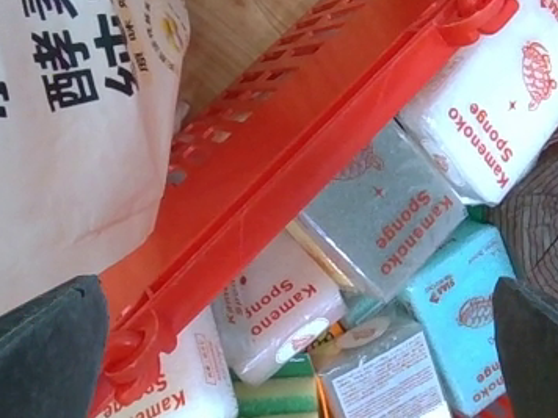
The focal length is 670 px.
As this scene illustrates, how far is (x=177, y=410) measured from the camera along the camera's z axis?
288 millimetres

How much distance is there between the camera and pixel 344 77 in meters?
0.262

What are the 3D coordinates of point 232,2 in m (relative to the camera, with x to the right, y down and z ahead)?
(-0.028, -0.129, 0.420)

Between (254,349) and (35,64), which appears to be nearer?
(35,64)

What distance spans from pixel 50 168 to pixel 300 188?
0.073m

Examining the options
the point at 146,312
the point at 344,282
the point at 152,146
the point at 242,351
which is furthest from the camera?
the point at 344,282

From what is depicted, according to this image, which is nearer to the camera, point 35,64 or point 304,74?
point 35,64

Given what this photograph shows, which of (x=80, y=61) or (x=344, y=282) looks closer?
(x=80, y=61)

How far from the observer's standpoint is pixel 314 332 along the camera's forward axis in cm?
36.4

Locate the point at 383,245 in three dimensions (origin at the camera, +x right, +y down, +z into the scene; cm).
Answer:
(5.4, 1.8, 34.2)

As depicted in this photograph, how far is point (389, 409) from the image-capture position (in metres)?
0.403

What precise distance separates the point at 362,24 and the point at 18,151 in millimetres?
180

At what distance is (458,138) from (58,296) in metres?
0.253

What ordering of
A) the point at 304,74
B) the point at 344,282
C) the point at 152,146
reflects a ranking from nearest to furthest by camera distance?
the point at 152,146, the point at 304,74, the point at 344,282

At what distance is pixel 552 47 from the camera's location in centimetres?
35.1

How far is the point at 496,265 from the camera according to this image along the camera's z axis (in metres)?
0.408

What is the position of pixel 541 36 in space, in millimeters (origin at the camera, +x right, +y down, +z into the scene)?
(138, -91, 347)

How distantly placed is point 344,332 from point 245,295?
0.268 ft

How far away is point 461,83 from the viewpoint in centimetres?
33.4

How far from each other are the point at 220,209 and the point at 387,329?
8.04 inches

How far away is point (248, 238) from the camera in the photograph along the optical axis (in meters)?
0.201

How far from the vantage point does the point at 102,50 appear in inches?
8.56

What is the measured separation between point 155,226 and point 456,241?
0.683ft
